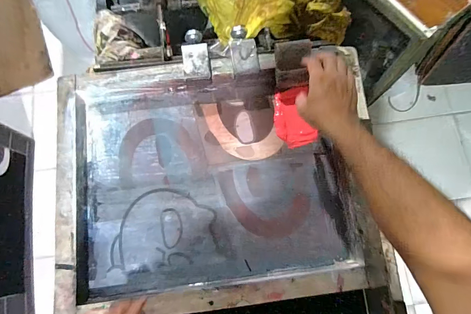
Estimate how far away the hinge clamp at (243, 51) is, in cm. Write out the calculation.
Edge pixels: (239, 25), (247, 75)
Physical span ≈ 10.5 cm
Span in pixels = √((247 − 239)² + (75 − 25)²) = 51 px
Focal length ≈ 300 px
Depth = focal length × physical span / span in pixels = 300 × 10.5 / 51 = 61.8 cm
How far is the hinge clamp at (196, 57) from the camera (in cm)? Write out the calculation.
Edge pixels: (193, 29), (198, 79)
Physical span ≈ 10.4 cm
Span in pixels = √((198 − 193)² + (79 − 29)²) = 50 px
Depth = focal length × physical span / span in pixels = 300 × 10.4 / 50 = 62.4 cm
